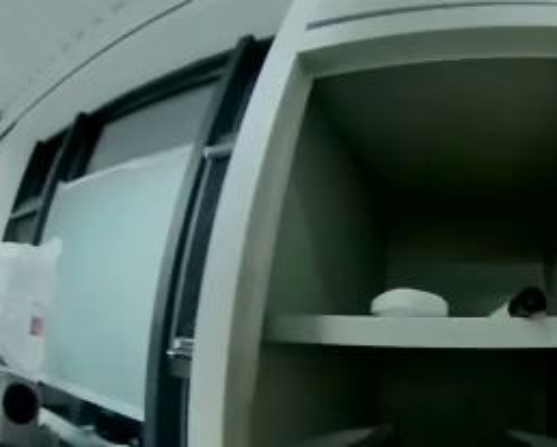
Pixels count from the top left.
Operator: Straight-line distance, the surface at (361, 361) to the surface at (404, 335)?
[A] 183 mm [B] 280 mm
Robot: [B] 280 mm
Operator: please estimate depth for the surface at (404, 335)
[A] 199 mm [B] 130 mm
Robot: [A] 199 mm
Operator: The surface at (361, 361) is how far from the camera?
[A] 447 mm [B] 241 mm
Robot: [A] 447 mm
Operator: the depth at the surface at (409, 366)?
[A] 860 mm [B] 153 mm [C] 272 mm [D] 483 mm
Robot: [D] 483 mm
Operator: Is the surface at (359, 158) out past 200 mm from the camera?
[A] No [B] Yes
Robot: [B] Yes
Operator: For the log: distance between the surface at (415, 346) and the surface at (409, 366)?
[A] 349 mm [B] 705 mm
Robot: [A] 349 mm
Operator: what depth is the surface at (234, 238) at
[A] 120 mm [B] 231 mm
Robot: [B] 231 mm
